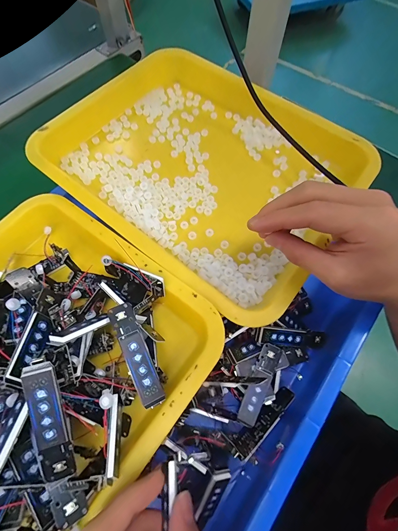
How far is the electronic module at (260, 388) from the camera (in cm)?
25.2
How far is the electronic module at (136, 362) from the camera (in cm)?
19.7
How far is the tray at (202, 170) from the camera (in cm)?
30.4
